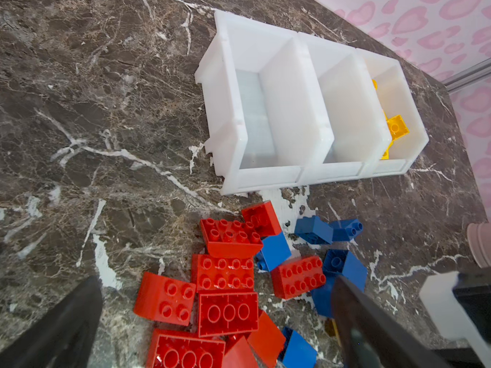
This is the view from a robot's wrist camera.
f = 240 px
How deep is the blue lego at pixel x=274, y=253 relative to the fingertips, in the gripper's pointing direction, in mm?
135 mm
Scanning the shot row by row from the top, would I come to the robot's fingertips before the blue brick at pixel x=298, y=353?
yes
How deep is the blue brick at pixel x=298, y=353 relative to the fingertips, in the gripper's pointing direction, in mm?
74 mm
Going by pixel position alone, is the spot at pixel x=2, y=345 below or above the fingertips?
below
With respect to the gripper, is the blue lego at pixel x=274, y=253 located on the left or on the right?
right
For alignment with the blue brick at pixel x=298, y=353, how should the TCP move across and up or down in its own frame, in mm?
88 mm to the right, 204 mm down
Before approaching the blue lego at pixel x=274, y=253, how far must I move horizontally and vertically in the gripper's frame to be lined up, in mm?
68 mm to the right, 134 mm down
